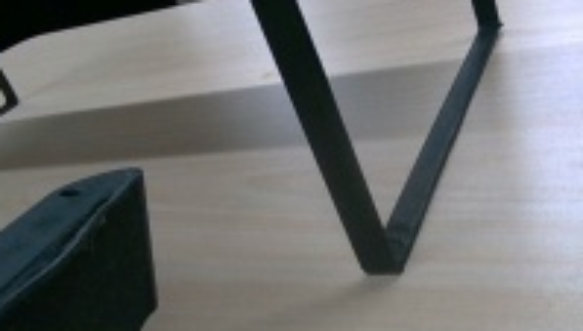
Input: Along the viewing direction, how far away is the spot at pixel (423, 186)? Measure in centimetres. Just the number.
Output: 29.7
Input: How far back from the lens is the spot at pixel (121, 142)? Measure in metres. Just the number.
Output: 0.483
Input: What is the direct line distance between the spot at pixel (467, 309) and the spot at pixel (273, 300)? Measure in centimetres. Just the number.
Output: 8.3
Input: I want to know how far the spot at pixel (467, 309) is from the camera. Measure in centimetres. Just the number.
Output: 22.7
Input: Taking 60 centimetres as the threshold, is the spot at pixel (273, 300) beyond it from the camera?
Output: No
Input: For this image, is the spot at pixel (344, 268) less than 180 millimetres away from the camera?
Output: No
